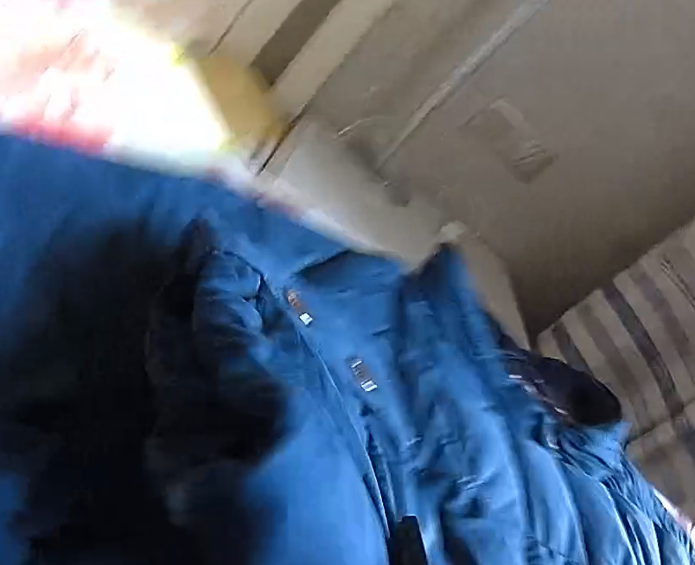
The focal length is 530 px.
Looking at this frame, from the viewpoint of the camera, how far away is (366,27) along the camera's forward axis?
0.833 m

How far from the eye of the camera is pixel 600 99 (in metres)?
0.902

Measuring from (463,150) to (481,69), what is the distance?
16.3cm

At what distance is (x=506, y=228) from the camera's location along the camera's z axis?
106.6 centimetres

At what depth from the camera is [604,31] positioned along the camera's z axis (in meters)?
0.829

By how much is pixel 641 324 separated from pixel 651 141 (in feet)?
1.303

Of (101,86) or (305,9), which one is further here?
(305,9)

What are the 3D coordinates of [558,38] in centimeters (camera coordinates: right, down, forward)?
(37.2, -46.4, 84.9)

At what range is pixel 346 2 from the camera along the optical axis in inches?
31.77

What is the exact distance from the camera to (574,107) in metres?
0.918

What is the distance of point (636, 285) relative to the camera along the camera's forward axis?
84.0cm

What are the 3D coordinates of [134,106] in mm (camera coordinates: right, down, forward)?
(-98, -87, 229)

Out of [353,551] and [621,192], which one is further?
[621,192]

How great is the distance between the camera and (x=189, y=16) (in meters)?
0.721

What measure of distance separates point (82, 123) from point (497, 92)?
2.843ft

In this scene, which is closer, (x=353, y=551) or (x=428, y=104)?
(x=353, y=551)

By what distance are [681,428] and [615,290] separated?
0.281m

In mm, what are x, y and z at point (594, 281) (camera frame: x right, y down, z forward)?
(551, -23, 1114)

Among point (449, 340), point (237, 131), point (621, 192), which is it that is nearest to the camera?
point (449, 340)

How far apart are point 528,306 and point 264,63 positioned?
0.757 m

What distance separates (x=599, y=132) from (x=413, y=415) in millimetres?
943

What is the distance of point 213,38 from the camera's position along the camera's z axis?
83.9 cm

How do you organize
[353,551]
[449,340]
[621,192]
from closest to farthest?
[353,551] < [449,340] < [621,192]
